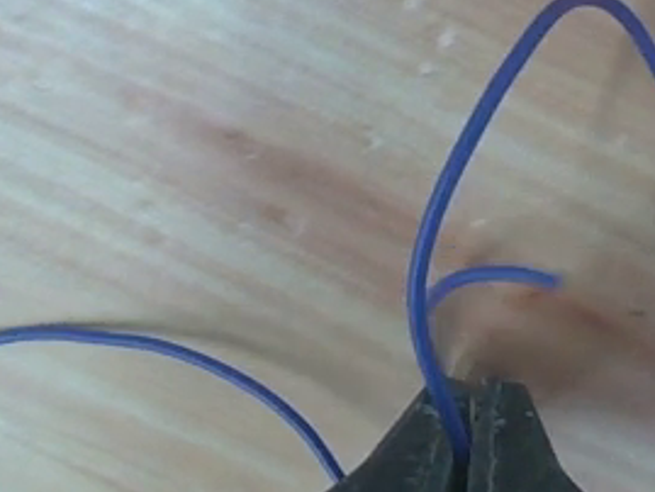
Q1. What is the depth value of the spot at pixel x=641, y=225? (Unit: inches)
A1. 5.2 inches

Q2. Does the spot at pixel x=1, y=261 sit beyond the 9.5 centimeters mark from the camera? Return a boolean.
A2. True

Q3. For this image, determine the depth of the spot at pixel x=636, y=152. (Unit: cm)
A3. 12.8 centimeters

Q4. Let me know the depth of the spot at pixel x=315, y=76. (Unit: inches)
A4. 5.3 inches

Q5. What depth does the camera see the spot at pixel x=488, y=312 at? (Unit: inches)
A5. 5.7 inches

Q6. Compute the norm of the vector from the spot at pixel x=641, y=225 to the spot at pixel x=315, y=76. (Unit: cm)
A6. 4.6 centimeters

